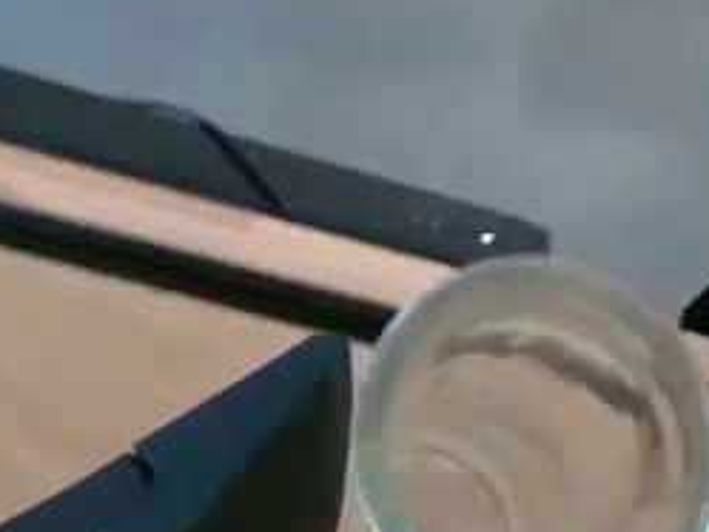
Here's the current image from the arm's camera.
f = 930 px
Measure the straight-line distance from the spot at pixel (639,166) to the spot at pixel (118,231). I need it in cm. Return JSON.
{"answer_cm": 111.9}
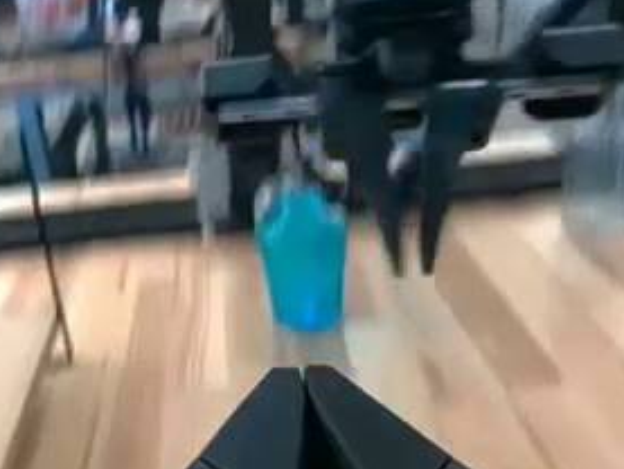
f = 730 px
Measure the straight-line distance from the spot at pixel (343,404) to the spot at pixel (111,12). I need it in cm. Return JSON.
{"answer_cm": 177.0}
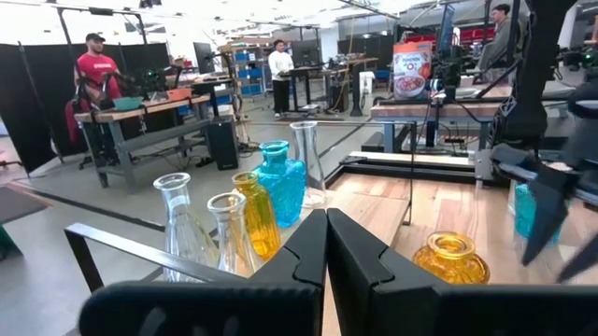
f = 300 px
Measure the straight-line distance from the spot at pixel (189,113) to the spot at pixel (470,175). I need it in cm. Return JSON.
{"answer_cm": 377.1}
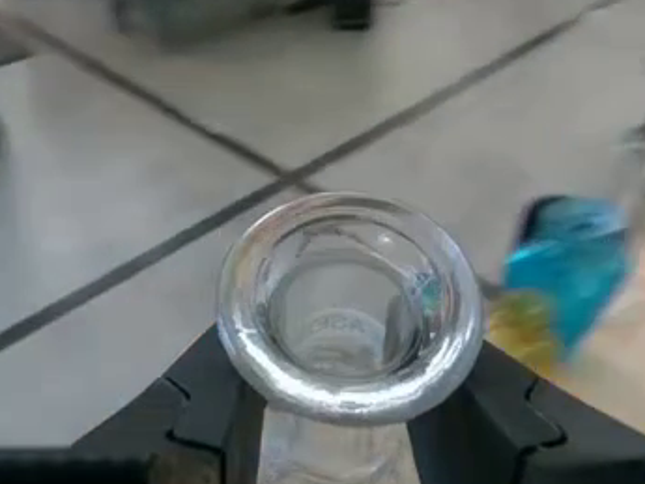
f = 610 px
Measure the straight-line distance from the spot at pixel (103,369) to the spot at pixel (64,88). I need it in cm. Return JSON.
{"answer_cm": 193.2}
